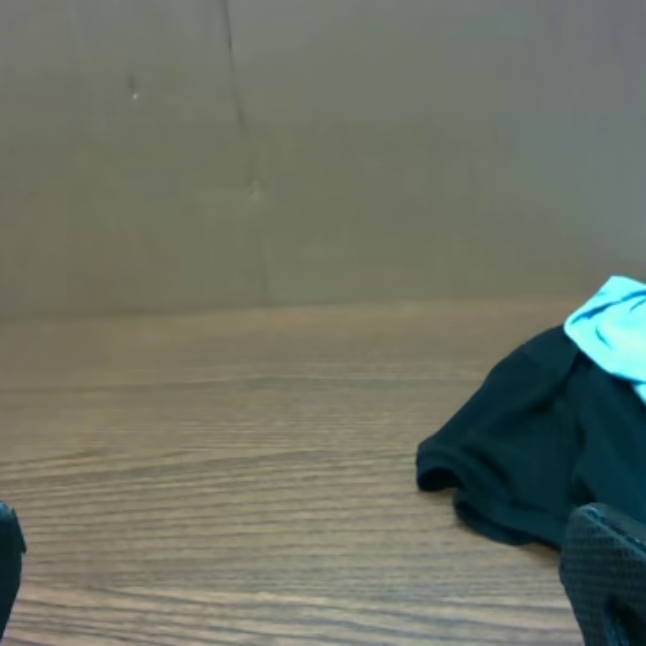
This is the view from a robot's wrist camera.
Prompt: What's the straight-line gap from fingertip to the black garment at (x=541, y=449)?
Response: roughly 308 millimeters

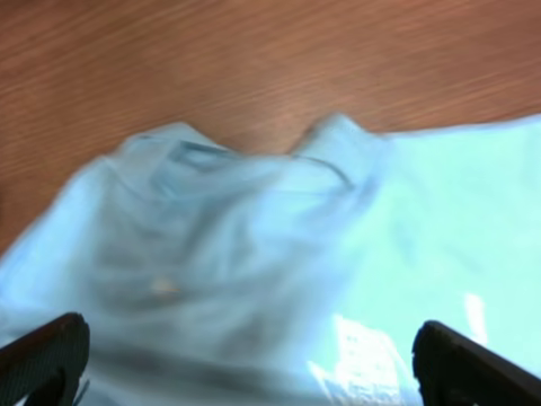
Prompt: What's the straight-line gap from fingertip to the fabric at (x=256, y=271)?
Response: roughly 138 millimeters

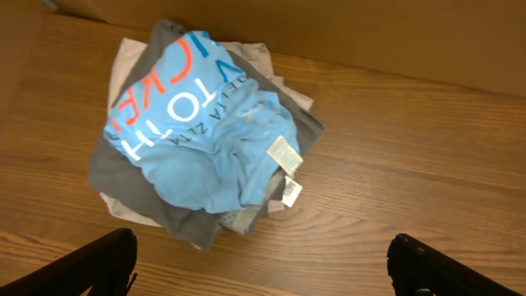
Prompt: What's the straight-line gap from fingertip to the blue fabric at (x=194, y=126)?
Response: roughly 262 millimeters

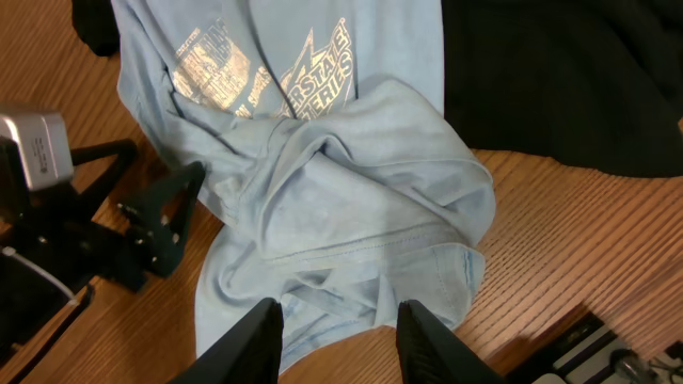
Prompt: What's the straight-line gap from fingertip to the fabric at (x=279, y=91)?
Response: roughly 218 millimeters

